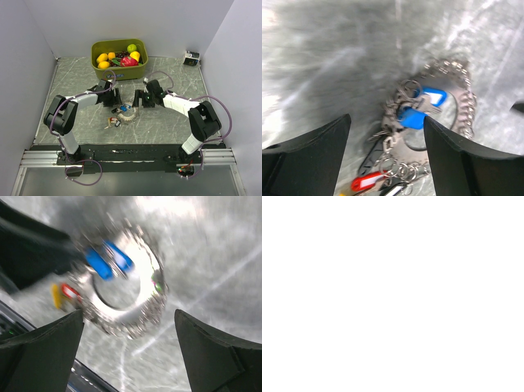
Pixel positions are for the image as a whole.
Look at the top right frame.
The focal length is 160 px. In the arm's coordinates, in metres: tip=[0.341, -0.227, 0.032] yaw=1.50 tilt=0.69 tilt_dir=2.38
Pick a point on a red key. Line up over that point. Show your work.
Red key: at (365, 182)
Going straight down, the gripper lands at: (378, 109)
Gap right in the image: about -0.018 m
Gap up in the image: about -0.095 m
Image right, in the arm's axes = (cos(yaw), sin(yaw)) = (cos(1.50), sin(1.50)) = (0.071, 0.997)
Image up, in the arm's axes = (-sin(yaw), cos(yaw)) = (-0.997, 0.071)
Move = gap right * image right + gap up * image up = -0.018 * (0.071, 0.997) + (-0.095) * (-0.997, 0.071) = (0.093, -0.025) m
Goal = tip + move = (0.341, -0.227) + (0.093, -0.025) = (0.434, -0.252) m
Length of the move = sqrt(0.093^2 + (-0.025)^2) = 0.096 m
Lined up before the move (within 0.02 m)? 0.096 >= 0.02, so no
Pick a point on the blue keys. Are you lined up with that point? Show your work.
Blue keys: at (414, 118)
Going straight down, the gripper lands at: (378, 109)
Gap right in the image: about 0.039 m
Gap up in the image: about -0.014 m
Image right, in the arm's axes = (cos(yaw), sin(yaw)) = (cos(1.50), sin(1.50)) = (0.071, 0.997)
Image up, in the arm's axes = (-sin(yaw), cos(yaw)) = (-0.997, 0.071)
Move = gap right * image right + gap up * image up = 0.039 * (0.071, 0.997) + (-0.014) * (-0.997, 0.071) = (0.017, 0.038) m
Goal = tip + move = (0.341, -0.227) + (0.017, 0.038) = (0.358, -0.189) m
Length of the move = sqrt(0.017^2 + 0.038^2) = 0.042 m
Lined up (within 0.02 m)? 0.042 >= 0.02, so no
